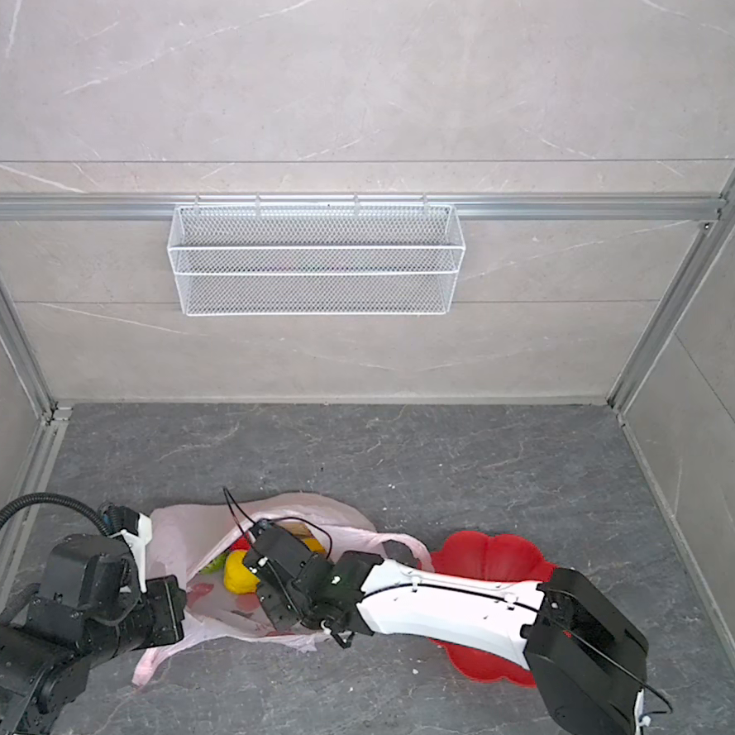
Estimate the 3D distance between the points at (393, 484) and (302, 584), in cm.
47.1
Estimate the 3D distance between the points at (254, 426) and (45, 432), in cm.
44.1
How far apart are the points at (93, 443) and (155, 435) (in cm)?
12.0
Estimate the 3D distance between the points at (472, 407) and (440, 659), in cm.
54.5
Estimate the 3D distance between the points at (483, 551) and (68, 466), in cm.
76.6
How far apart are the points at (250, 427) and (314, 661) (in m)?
0.49
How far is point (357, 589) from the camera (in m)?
0.62
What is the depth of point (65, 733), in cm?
83.3
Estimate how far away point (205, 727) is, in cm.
83.5
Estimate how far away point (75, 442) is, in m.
1.17
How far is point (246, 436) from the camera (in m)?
1.18
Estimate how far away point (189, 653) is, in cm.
90.6
